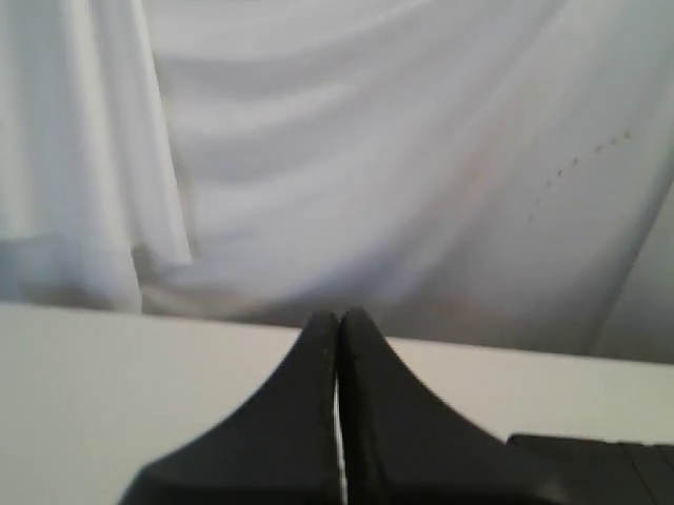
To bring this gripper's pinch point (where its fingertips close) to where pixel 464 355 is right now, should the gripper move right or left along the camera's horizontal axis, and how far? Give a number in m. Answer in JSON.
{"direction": "right", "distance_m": 0.178}

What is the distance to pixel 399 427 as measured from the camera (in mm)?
69

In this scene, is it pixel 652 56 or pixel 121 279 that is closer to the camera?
pixel 652 56

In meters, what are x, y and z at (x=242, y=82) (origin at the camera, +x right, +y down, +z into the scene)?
(-0.131, -0.208, 0.737)

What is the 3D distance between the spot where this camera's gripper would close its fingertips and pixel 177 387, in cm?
56.5

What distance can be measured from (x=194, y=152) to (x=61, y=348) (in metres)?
0.326

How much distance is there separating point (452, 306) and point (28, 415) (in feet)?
2.093

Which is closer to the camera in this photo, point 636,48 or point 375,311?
point 636,48

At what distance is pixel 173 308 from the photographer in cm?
93.0

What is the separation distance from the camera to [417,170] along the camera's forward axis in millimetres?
790

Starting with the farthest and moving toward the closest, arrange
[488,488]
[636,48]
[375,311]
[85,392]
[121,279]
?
[375,311] > [121,279] > [636,48] > [85,392] > [488,488]

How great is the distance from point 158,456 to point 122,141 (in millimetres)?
446

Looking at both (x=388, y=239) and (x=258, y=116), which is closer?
(x=258, y=116)

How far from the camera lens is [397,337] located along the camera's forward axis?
0.942 meters

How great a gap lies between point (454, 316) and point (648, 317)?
0.998ft

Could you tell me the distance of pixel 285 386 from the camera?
8.2 cm

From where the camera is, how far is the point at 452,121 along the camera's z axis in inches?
29.69

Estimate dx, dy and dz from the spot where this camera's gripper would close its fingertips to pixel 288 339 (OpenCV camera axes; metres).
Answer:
(-0.068, 0.122, 0.606)

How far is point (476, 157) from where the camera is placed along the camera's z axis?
77.9cm

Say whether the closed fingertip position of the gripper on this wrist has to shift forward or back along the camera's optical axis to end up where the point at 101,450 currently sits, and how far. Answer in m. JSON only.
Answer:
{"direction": "forward", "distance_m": 0.417}

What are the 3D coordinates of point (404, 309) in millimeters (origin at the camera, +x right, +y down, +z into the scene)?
(123, 142, 911)

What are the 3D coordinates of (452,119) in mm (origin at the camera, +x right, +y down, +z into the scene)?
(170, -159, 752)

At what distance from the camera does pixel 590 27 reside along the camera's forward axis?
68.7cm

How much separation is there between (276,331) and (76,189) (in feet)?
1.180

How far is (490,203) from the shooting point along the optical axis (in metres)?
0.813

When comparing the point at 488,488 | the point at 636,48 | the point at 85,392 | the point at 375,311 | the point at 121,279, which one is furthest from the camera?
the point at 375,311

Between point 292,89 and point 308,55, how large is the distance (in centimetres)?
5.4
